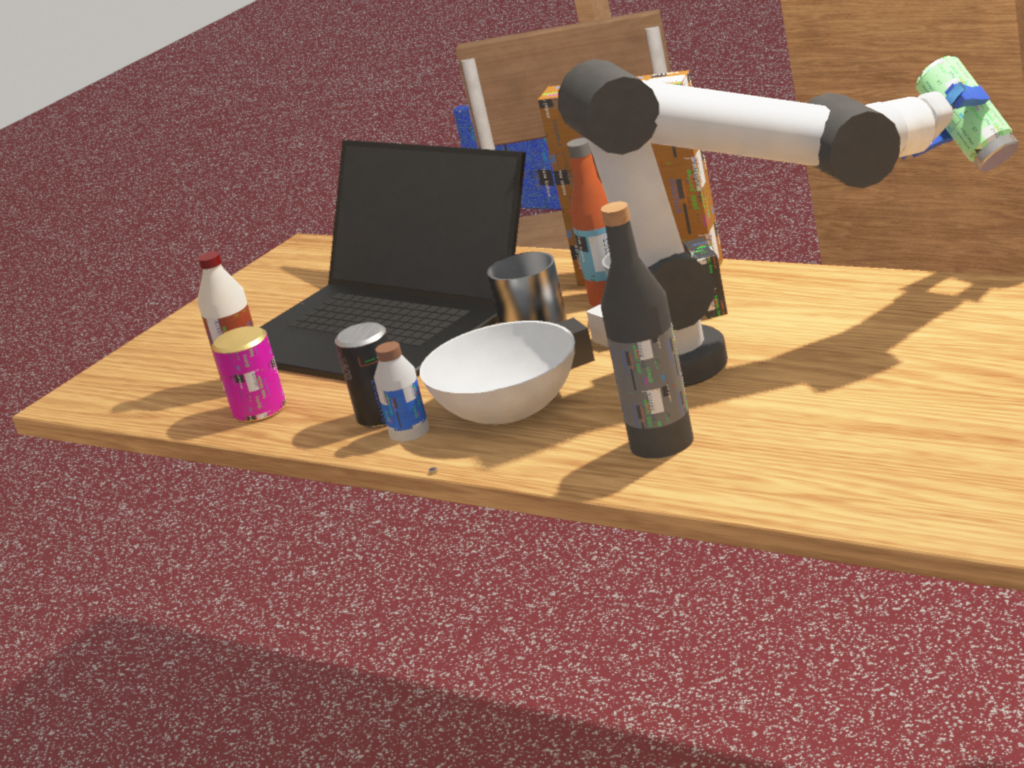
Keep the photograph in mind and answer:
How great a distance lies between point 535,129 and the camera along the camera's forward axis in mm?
4124

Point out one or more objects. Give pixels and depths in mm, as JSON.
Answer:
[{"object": "bottle", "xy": [399, 394], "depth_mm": 2481}, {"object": "can", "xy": [362, 370], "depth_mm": 2521}]

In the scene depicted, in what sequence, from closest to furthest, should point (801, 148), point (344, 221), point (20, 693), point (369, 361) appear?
point (801, 148) < point (369, 361) < point (344, 221) < point (20, 693)

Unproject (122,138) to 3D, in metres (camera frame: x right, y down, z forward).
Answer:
(-1.385, -0.873, 7.135)

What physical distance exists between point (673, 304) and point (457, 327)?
0.43m

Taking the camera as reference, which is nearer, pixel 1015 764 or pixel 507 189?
pixel 507 189

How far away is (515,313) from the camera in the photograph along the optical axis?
2.65m

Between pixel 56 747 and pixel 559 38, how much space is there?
168.3 centimetres

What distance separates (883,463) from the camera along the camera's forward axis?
220.6cm

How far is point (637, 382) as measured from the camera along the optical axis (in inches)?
90.04

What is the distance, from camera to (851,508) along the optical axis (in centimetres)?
213.4

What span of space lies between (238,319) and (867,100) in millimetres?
1395

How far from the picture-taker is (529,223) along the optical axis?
4.19 metres

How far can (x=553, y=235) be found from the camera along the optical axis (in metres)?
4.09

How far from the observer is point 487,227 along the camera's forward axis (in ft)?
9.25

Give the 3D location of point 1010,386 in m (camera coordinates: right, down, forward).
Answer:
(0.572, 0.003, 2.303)

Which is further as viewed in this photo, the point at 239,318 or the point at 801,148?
the point at 239,318

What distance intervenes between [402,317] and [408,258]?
0.377ft
